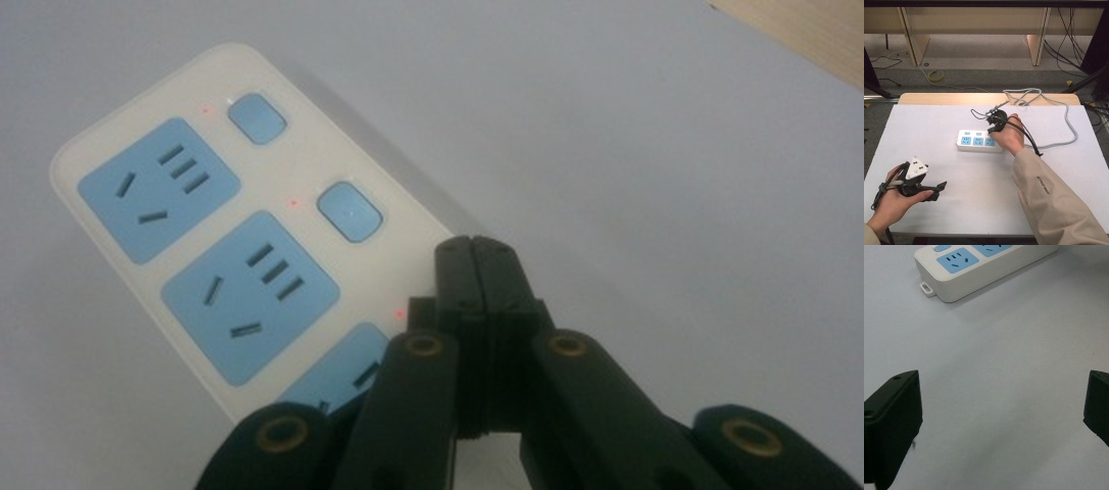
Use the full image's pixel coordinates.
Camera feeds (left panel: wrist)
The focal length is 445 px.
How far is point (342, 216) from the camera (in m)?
0.120
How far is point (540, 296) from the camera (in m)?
0.144
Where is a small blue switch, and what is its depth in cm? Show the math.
Position in the image: (350, 210)
Endpoints: (335, 227), (365, 196)
Apparent size = sqrt((365 - 335)**2 + (227 - 196)**2) = 43 px
True size ~ 1.2 cm
Distance = focal length * true size / apparent size = 445 * 1.2 / 43 = 12.4 cm
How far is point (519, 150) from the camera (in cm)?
16.1
